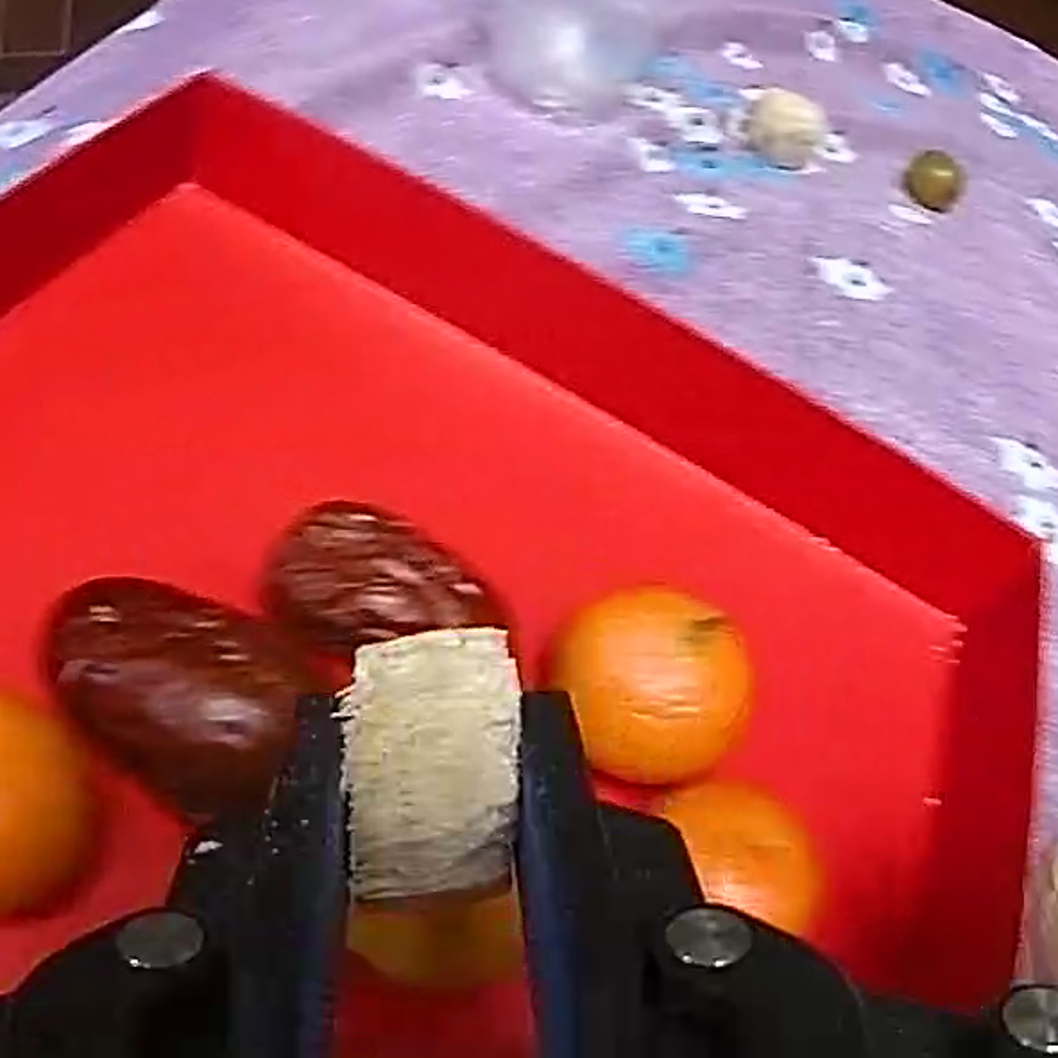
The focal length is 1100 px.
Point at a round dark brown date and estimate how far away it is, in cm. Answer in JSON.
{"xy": [351, 575], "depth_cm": 18.0}
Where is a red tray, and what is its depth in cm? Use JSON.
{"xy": [222, 317], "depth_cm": 24.3}
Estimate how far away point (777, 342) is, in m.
0.312
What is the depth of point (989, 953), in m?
0.159
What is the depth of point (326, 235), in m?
0.264
